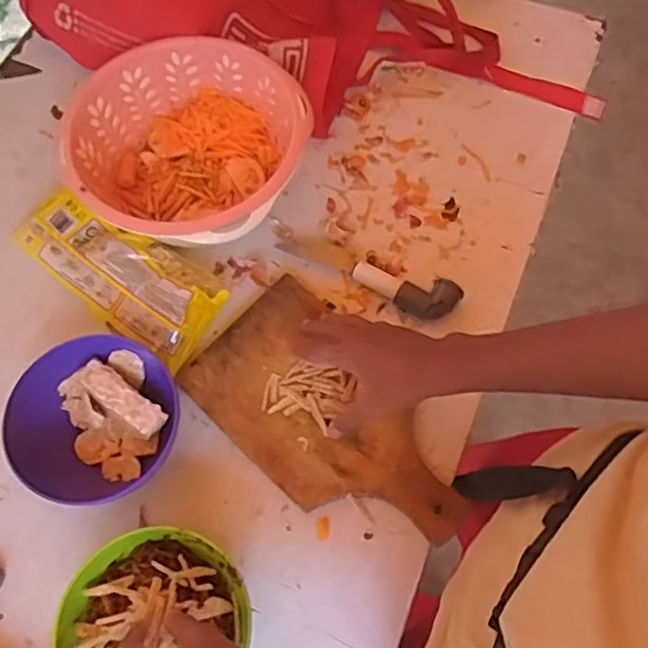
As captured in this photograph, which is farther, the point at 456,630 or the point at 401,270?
the point at 401,270

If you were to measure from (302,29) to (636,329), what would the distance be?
1.821ft

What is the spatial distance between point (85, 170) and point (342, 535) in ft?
1.475

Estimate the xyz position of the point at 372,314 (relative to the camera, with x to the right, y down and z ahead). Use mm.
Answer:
(51, -10, 692)

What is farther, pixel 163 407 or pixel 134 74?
pixel 134 74

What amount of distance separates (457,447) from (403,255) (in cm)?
21.7

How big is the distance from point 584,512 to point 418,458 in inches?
10.30

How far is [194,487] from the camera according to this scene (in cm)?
62.0

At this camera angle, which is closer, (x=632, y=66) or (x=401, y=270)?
(x=401, y=270)

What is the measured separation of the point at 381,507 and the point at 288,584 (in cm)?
10.9

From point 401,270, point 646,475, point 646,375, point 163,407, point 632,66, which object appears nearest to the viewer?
point 646,475

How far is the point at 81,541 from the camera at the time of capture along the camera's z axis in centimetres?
61.6

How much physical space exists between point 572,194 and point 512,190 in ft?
3.190

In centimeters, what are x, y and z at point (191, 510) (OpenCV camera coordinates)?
(-12.5, 17.6, 61.3)

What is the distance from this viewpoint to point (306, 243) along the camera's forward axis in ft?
2.405

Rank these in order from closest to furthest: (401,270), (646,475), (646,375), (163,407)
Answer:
(646,475) < (646,375) < (163,407) < (401,270)

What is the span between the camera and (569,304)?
1.483 metres

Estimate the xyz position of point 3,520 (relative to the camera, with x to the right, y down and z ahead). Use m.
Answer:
(-0.303, 0.186, 0.614)

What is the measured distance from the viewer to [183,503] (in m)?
0.614

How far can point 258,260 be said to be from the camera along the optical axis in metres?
0.712

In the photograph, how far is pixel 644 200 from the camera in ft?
5.255

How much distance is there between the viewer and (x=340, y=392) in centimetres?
63.9

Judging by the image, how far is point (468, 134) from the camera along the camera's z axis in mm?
780
